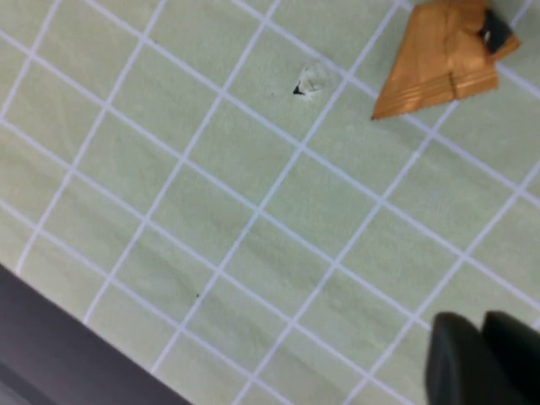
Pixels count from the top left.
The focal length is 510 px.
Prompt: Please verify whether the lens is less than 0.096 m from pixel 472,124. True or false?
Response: False

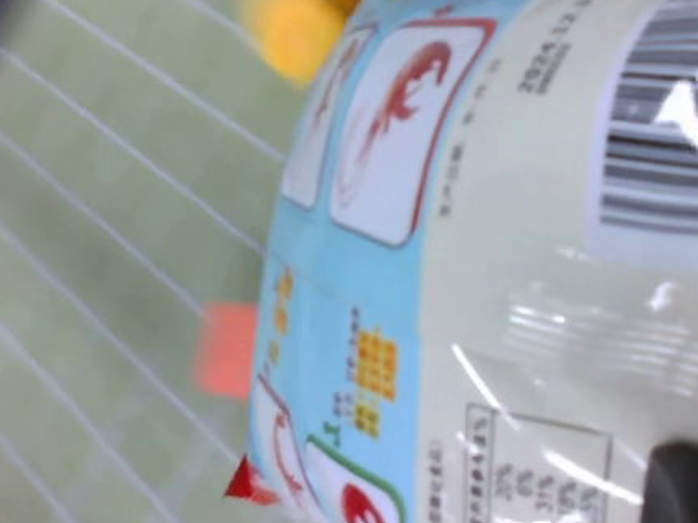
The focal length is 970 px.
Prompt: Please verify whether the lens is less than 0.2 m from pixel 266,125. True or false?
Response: False

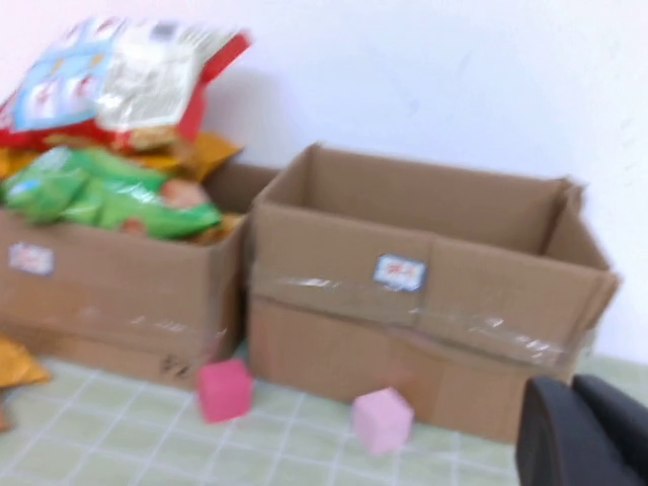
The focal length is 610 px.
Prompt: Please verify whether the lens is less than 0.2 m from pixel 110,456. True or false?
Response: False

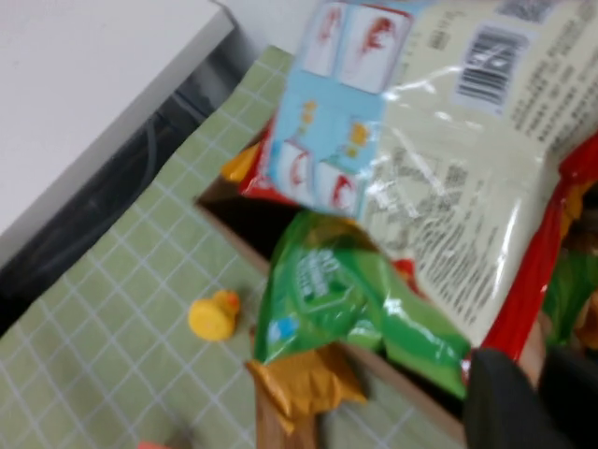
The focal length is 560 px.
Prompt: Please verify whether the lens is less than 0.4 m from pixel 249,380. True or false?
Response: False

